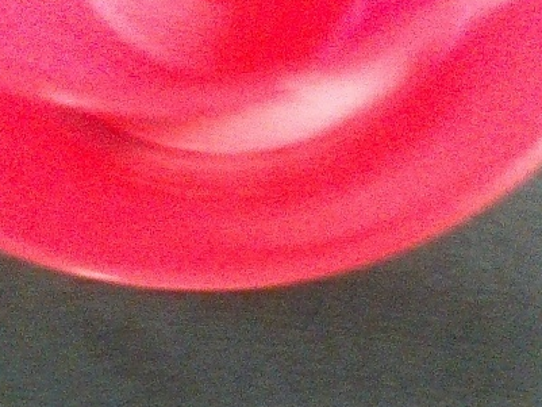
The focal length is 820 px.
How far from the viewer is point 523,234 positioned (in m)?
0.144

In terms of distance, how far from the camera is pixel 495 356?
0.144 metres

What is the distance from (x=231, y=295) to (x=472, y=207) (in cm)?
5.7

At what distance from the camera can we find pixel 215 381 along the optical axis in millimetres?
144

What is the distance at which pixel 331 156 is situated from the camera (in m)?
0.133

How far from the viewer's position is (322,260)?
0.102m

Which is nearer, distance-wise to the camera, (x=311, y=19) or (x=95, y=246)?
(x=95, y=246)

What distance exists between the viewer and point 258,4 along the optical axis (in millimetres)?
140

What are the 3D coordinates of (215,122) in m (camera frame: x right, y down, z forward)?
(-0.009, -0.014, 0.139)

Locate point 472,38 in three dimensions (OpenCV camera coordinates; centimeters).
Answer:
(3.1, -2.5, 12.7)

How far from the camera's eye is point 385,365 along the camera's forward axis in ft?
0.473

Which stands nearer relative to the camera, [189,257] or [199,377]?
[189,257]

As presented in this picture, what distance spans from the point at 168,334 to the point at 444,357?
0.049 meters

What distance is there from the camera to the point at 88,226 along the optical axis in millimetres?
111

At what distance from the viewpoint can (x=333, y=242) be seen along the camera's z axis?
109 mm

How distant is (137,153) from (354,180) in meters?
0.037

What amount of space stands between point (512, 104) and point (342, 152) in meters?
0.031

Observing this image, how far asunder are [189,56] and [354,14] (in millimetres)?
28

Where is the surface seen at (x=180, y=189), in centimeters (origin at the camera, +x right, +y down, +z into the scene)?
(-1.5, -0.2, 13.3)

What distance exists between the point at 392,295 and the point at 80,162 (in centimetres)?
5.8
